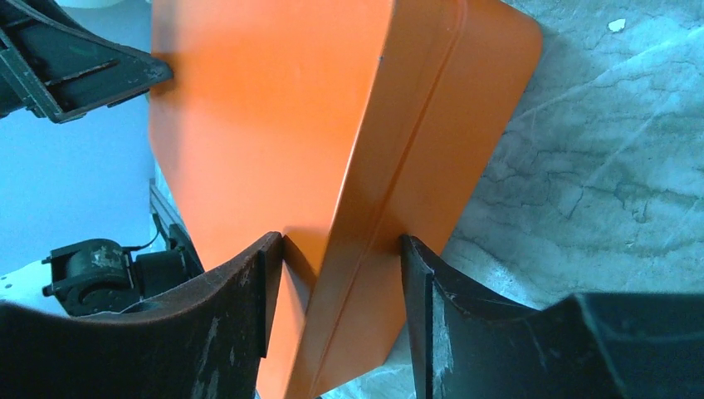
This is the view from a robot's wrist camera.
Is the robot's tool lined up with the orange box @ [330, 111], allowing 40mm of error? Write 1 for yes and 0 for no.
0

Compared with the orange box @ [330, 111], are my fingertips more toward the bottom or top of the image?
bottom

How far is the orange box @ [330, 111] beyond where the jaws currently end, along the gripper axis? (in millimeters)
13

